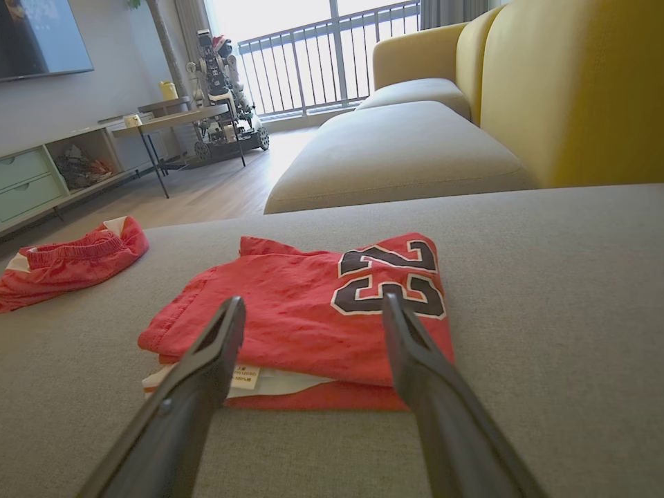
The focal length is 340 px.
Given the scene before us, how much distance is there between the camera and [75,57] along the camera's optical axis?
8.147 ft

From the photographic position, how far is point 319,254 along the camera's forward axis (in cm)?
32.0

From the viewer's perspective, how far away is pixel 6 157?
1763mm

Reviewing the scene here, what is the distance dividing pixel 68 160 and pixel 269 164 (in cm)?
144.9

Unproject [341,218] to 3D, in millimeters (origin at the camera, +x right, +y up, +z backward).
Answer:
(12, 40, -464)

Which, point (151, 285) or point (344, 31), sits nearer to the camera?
point (151, 285)

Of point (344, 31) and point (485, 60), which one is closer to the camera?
point (485, 60)

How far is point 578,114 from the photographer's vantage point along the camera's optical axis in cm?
59.8

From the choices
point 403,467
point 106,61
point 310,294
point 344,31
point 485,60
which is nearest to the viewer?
point 403,467

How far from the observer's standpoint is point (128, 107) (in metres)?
3.027

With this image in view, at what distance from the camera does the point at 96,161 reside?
245.2 centimetres

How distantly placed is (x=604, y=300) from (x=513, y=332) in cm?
7.6

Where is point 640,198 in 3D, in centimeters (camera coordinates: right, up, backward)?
(34.5, 5.7, -39.9)

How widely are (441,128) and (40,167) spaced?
2.276 m

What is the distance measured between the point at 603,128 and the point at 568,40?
16.1cm

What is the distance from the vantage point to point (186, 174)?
281.3 cm

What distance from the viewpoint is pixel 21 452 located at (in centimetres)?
22.0

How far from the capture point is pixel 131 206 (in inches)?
89.19

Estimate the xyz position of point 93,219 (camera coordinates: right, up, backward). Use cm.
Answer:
(-156.9, 19.7, -213.9)

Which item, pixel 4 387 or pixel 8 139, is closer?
pixel 4 387

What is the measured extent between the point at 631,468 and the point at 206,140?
3.507 meters

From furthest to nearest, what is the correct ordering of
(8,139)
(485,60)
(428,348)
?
(8,139) → (485,60) → (428,348)

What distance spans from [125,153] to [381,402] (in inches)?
116.86
